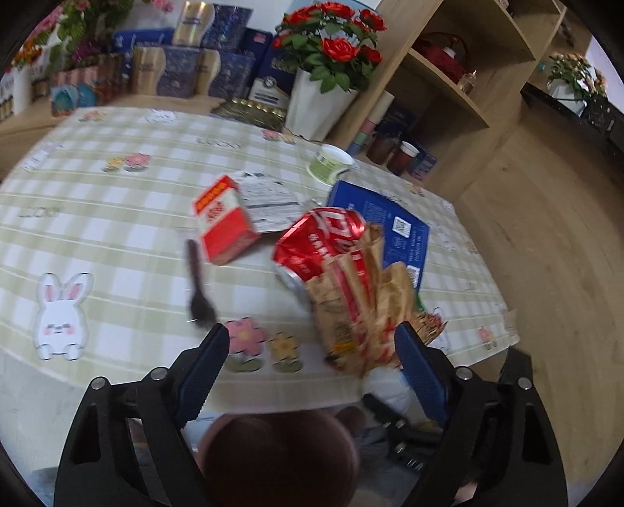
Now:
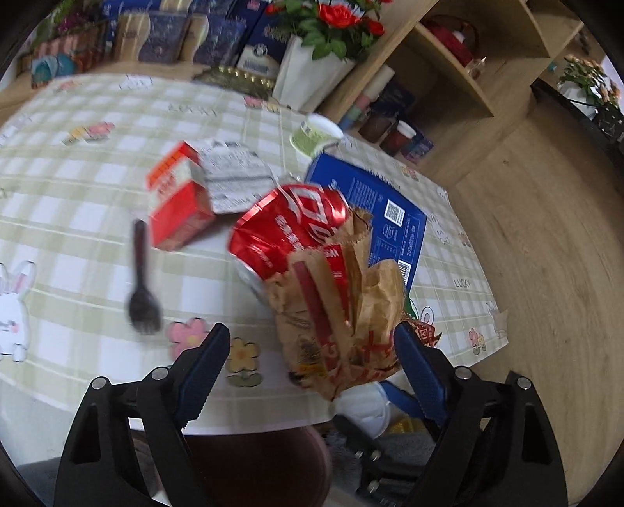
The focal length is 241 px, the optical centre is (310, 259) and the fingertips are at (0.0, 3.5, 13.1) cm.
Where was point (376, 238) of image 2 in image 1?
[387, 248]
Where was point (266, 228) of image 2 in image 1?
[302, 244]
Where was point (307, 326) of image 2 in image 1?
[341, 310]
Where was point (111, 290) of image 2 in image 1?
[170, 297]
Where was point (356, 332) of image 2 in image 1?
[376, 317]
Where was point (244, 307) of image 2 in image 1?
[284, 308]
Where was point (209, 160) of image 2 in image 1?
[243, 189]
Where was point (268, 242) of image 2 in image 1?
[305, 254]
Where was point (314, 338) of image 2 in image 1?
[347, 319]
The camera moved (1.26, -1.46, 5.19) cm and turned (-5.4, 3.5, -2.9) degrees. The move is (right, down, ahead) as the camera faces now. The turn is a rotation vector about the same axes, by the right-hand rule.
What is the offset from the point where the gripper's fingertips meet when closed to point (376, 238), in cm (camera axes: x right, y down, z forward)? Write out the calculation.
Match in image 1: (387, 248)
Lens distortion: small
Corrected for the turn = (387, 248) rotated by (5.4, -3.5, 2.9) degrees = (373, 229)
Disparity in y = 229 − 238 = -9 px, too small to triangulate
Depth ≈ 23.8 cm
Right of the camera ≈ 6.7 cm
Down from the camera ≈ -2.1 cm
From the fingertips = (right, down, depth) − fingertips = (6.7, -2.1, 23.8) − (0.0, 3.5, 13.1) = (6.7, -5.6, 10.7) cm
Between the fingers? no
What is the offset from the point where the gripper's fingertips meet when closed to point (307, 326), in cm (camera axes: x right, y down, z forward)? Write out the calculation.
Match in image 1: (341, 310)
Lens distortion: small
Corrected for the turn = (341, 310) rotated by (5.4, -3.5, 2.9) degrees = (324, 288)
Disparity in y = 288 − 326 = -38 px
Pixels from centre = 288 − 259 = 29 px
Depth = (focal length × move down − pixels from centre × move ahead) / disparity = (241 × (-1.46) − 29 × 5.19) / (-38) = (-351.86 − 150.51) / (-38) = -502.37 / (-38) = 13.2 cm
Right of the camera = (x − centre x) × depth / focal length = (307 − 310) × 13.2 / 241 = -0.2 cm
Down from the camera = (y − centre y) × depth / focal length = (326 − 259) × 13.2 / 241 = 3.7 cm
From the fingertips = (right, down, depth) − fingertips = (-0.2, 3.7, 13.2) − (0.0, 3.5, 13.1) = (-0.2, 0.2, 0.1) cm
Between the fingers? yes
